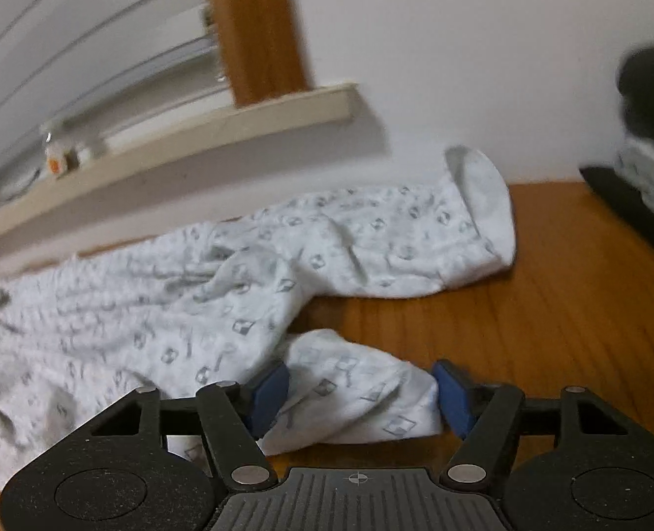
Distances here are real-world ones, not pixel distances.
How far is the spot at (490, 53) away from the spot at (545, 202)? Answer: 14.1 centimeters
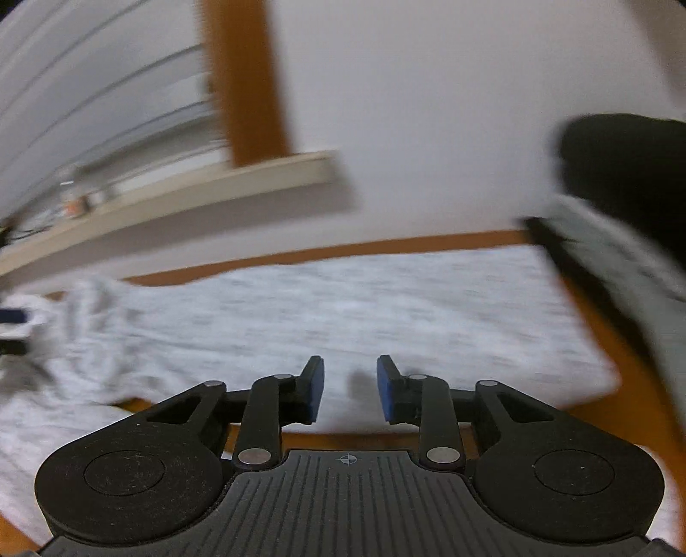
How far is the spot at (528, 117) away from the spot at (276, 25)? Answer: 27.7 centimeters
